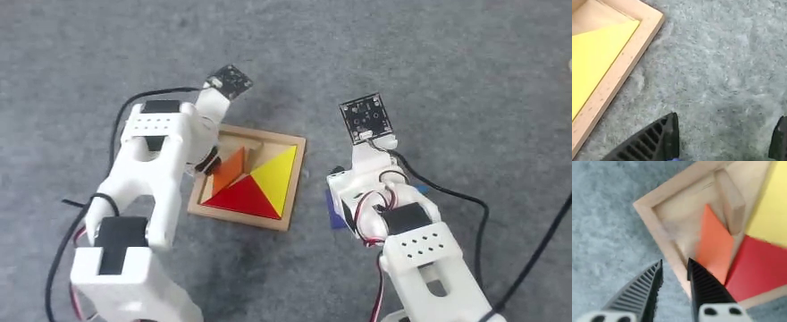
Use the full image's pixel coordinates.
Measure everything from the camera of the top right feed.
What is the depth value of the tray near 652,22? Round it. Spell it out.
eight inches

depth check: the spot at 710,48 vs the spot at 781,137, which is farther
the spot at 710,48

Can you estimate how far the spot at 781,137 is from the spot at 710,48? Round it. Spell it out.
four inches

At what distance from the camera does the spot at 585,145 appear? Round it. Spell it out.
eight inches

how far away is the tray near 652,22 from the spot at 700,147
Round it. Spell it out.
four inches

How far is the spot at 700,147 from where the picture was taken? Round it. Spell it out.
seven inches

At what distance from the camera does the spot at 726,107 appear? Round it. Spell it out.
eight inches

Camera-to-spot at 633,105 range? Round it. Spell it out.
eight inches

